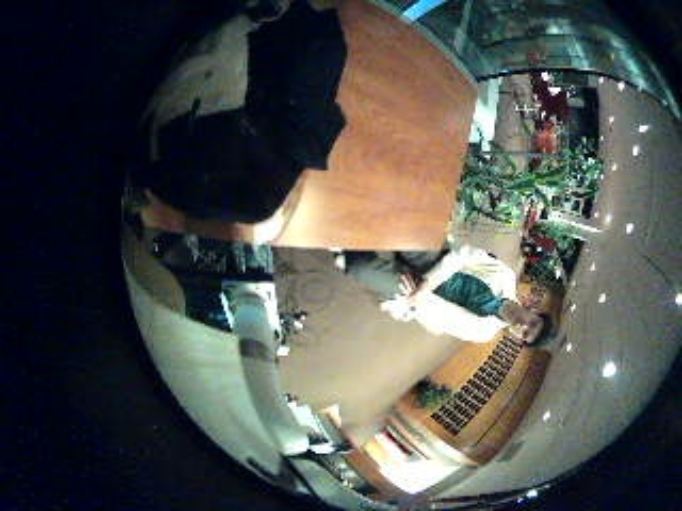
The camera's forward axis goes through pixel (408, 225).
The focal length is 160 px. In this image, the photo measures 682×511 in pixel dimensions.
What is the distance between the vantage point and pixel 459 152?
472mm

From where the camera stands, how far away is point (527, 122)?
126.79 inches

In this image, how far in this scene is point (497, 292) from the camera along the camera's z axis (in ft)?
2.45

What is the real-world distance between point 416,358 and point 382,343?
1.24m

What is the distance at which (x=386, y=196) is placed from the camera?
13.94 inches

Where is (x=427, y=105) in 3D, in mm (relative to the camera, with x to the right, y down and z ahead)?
(47, -310, 352)

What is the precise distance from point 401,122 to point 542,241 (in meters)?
1.94

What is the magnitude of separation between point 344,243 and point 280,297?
1.04 metres

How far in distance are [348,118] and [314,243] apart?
24.7cm

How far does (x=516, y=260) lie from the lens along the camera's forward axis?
16.316 feet

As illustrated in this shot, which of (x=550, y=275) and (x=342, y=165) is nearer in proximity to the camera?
(x=342, y=165)

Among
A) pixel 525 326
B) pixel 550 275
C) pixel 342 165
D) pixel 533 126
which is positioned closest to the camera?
pixel 342 165

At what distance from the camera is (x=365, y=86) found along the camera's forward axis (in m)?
0.25

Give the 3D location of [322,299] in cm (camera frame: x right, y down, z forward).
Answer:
(-66.5, 57.2, 107.3)

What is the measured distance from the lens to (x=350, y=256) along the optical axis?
2.042 ft

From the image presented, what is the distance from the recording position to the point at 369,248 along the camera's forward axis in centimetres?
35.9

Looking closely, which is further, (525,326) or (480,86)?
(480,86)

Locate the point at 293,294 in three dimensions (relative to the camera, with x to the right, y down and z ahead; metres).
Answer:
(-0.820, 0.494, 0.916)

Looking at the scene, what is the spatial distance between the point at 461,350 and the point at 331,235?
16.788 ft

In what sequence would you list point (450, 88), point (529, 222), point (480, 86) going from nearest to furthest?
1. point (450, 88)
2. point (480, 86)
3. point (529, 222)

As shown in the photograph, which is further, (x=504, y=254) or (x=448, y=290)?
(x=504, y=254)

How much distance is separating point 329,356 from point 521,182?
2.01m

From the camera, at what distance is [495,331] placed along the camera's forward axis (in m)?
0.69
